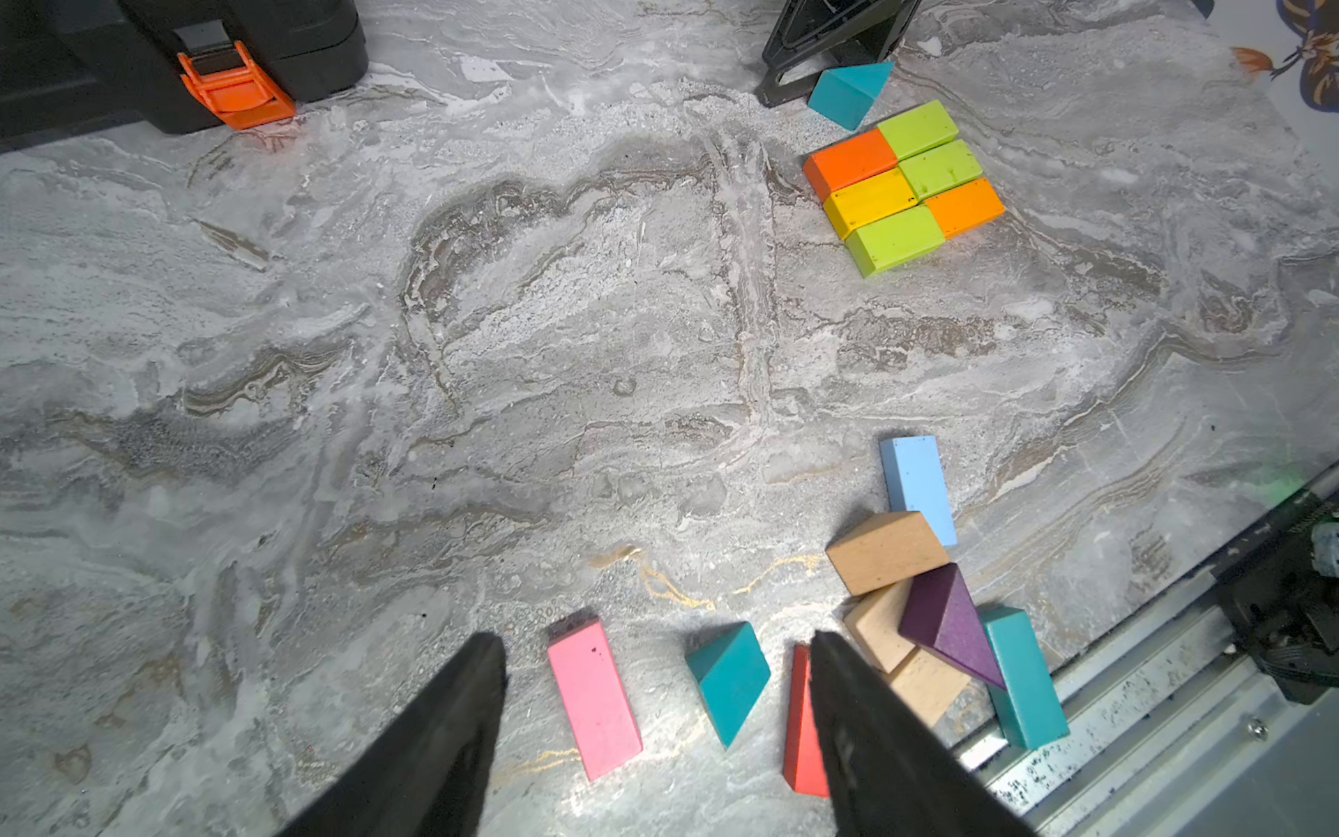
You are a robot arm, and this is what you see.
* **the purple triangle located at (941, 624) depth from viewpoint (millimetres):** 230
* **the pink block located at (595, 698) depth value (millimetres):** 231
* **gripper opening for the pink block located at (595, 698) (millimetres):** 30
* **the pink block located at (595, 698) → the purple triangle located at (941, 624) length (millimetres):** 174
